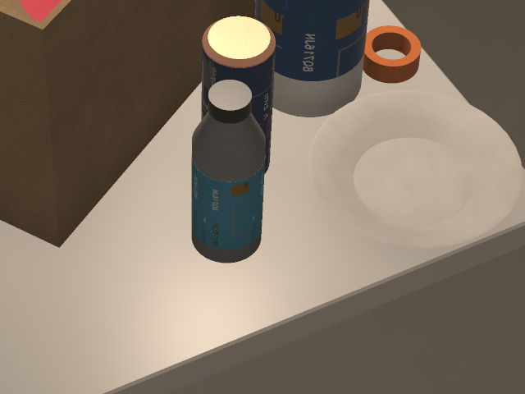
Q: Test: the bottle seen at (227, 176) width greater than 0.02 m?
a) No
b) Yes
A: b)
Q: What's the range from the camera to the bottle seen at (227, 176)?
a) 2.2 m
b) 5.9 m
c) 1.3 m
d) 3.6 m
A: c)
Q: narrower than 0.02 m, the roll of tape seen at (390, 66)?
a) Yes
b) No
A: b)
